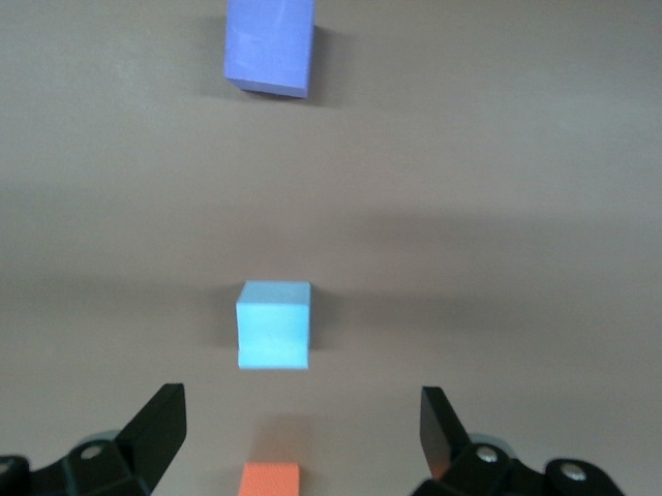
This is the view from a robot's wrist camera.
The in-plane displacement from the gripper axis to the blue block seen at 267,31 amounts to 3.6 centimeters left and 20.1 centimeters up.
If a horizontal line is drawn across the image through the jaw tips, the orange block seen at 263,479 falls below it.
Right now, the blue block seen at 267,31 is 25.2 centimeters from the gripper tips.
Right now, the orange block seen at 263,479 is 33.2 centimeters from the gripper tips.
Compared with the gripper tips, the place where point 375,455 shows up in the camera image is lower.
